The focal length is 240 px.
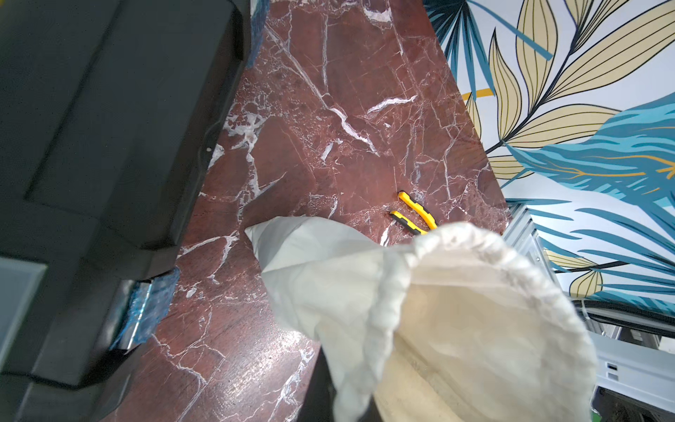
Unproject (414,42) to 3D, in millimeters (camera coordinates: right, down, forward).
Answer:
(156, -316, 476)

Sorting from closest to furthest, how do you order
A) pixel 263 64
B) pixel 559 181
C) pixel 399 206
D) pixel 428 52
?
pixel 263 64, pixel 399 206, pixel 428 52, pixel 559 181

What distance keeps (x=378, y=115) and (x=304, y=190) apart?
19.5 cm

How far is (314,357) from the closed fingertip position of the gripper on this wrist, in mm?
302

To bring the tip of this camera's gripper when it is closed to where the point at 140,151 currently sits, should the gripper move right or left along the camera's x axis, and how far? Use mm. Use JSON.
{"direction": "left", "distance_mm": 112}

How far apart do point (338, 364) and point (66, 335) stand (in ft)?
0.469

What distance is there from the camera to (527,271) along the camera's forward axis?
2.54 inches

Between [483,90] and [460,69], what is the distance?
73 millimetres

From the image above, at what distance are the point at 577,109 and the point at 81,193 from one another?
0.685 m

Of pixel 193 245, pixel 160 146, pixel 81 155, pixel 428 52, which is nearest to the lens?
pixel 81 155

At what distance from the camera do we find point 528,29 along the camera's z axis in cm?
43.4

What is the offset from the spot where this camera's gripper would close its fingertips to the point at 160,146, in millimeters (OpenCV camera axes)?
(-106, -87, 47)

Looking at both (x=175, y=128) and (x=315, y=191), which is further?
(x=315, y=191)

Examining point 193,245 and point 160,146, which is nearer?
point 160,146

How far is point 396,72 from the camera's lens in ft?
1.481

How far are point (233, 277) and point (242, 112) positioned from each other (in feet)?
0.691

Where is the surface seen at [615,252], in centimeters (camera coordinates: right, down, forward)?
(61.1, 8.7, 51.8)

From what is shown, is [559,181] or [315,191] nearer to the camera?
[315,191]

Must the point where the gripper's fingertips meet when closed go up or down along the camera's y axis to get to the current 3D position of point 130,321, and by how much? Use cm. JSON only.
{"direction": "down", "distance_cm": 1.9}

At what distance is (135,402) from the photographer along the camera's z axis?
10.31 inches

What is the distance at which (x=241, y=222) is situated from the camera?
31.8cm

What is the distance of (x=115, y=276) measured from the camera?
130 millimetres

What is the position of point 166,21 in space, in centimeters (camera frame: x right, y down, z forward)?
(-10.2, -10.5, 14.0)

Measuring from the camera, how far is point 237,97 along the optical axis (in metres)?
0.326

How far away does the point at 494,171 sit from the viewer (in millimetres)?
627

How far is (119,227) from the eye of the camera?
0.129 metres

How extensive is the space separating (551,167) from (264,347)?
663mm
